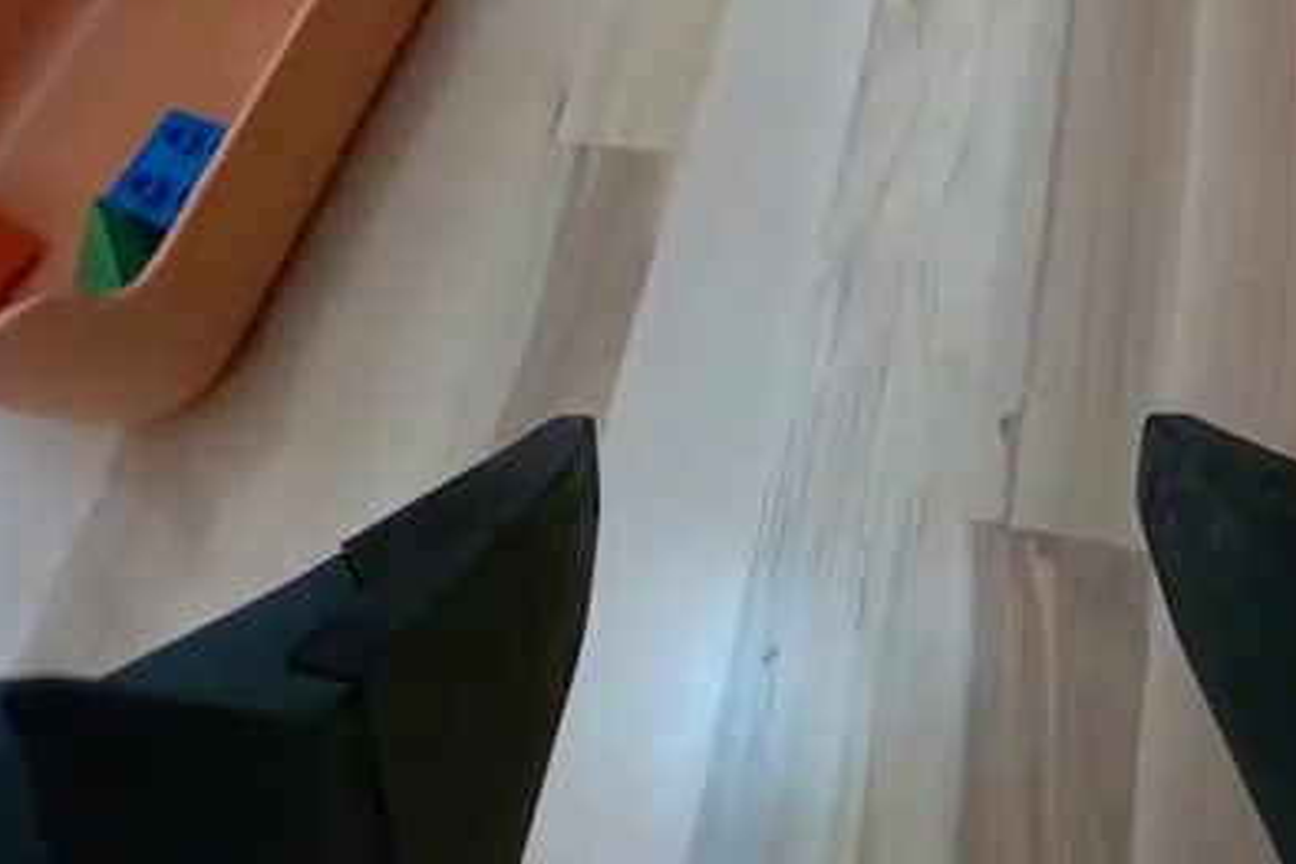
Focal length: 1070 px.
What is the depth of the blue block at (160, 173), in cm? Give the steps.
Real size: about 3.1 cm
Edges: (136, 216), (194, 116)
Apparent size = sqrt((194 - 136)^2 + (216 - 116)^2) = 116 px
Depth = focal length * real size / apparent size = 1070 * 3.1 / 116 = 28.6 cm
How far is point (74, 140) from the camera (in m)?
0.322
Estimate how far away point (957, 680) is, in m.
0.229
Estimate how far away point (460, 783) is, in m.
0.072
